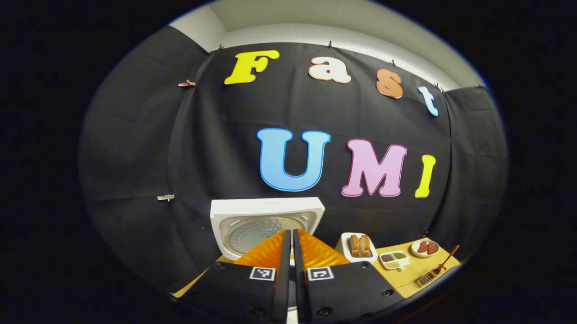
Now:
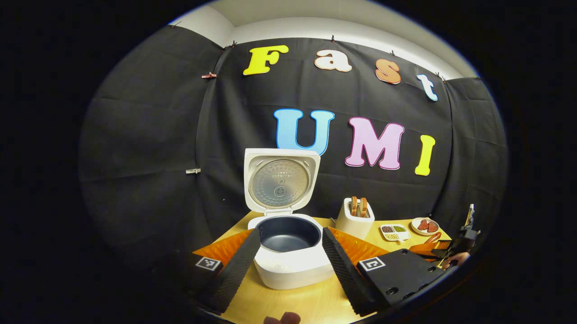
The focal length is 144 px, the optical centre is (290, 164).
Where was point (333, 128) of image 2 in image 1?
[328, 152]
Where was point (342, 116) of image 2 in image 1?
[340, 138]
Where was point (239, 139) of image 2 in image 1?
[216, 164]
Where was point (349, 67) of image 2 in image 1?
[348, 78]
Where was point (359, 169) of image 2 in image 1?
[356, 199]
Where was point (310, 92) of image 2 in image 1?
[302, 108]
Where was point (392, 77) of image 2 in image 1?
[394, 90]
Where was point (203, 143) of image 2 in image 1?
[176, 165]
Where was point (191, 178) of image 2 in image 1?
[164, 206]
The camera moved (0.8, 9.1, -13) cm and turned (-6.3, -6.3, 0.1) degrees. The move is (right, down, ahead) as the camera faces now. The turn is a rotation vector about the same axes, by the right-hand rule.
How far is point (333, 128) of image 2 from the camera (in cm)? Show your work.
Same point in image 1: (328, 152)
Lens distortion: too large to triangulate
Depth ≈ 72.4 cm
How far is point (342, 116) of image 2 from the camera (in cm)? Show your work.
Same point in image 1: (340, 138)
Lens distortion: too large to triangulate
Depth ≈ 70.5 cm
